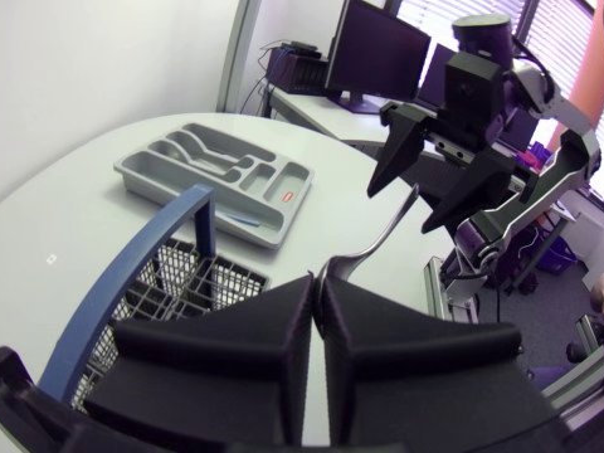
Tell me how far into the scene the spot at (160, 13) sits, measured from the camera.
61.8 cm
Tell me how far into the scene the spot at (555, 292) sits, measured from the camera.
177.1 cm
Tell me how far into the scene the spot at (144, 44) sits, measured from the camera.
63.7 cm
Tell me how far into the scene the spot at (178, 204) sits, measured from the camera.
19.2 cm
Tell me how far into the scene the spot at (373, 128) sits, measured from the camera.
119.4 cm
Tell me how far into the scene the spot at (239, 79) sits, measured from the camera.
87.2 cm
